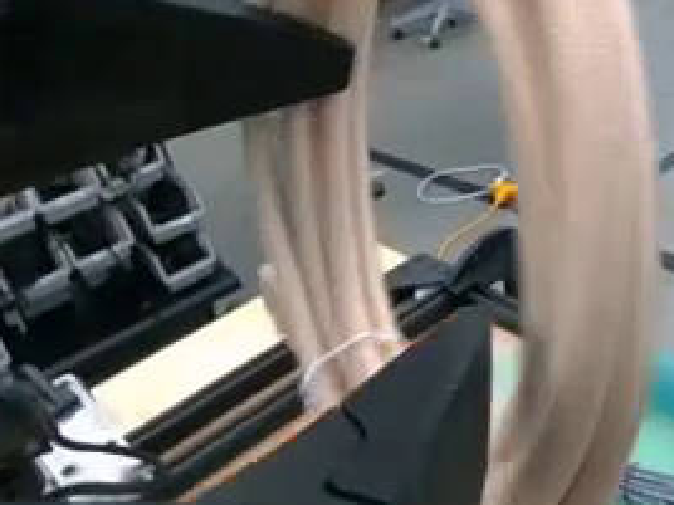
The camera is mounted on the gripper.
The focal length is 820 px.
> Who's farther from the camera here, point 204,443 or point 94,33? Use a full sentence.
In terms of distance to the camera, between point 204,443 and point 94,33 the larger belongs to point 204,443.
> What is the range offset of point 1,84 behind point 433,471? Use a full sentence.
From the camera, point 1,84 is more distant than point 433,471 by 92 millimetres.
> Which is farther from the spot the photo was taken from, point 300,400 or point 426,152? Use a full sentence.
Of point 300,400 and point 426,152, the one farther from the camera is point 426,152.
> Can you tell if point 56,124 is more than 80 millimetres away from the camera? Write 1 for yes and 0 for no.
1
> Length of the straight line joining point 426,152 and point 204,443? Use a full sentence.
Taking depth into account, point 426,152 and point 204,443 are 2850 millimetres apart.
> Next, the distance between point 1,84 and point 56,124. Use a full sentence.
The straight-line distance between point 1,84 and point 56,124 is 12 millimetres.
